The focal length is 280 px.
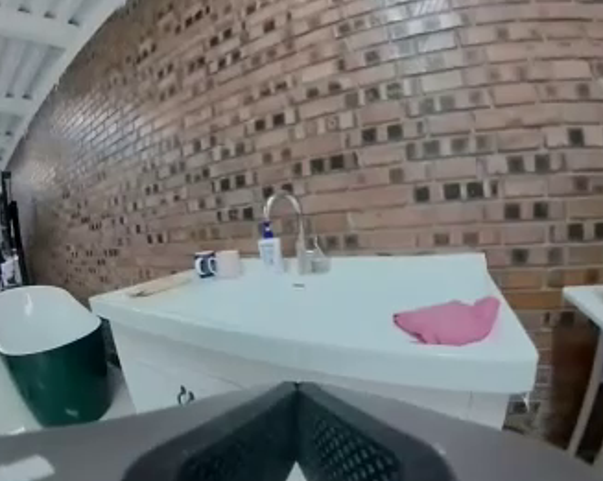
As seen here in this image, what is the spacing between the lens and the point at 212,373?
54.0 cm

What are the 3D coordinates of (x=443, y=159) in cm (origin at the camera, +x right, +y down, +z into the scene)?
(39.5, -22.6, 71.1)

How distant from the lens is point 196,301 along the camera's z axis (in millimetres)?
704

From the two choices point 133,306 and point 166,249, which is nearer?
point 133,306

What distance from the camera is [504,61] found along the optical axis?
0.59m

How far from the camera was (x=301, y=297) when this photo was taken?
2.125 feet

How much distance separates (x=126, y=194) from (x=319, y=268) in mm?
1197

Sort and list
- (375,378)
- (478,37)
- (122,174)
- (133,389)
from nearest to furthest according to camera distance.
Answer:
(375,378) < (478,37) < (133,389) < (122,174)

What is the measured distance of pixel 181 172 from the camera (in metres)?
1.16

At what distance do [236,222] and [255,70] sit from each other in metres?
0.57

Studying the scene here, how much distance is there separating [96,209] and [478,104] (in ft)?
6.69

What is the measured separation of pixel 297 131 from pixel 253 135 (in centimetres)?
18.0

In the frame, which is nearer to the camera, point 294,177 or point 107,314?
point 107,314

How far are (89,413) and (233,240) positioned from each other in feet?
4.29

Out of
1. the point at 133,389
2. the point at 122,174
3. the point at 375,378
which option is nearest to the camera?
the point at 375,378

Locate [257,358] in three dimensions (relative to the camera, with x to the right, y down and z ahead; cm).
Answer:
(-7.3, 19.4, 43.4)

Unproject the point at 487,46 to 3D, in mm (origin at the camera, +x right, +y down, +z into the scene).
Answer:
(522, -544, 603)

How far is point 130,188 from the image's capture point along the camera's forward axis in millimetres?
1356

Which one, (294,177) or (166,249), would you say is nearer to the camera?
(294,177)

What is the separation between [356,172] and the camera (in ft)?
2.71

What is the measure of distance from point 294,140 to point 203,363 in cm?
71.8

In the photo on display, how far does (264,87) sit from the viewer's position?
92.4 cm

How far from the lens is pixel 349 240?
2.843 ft
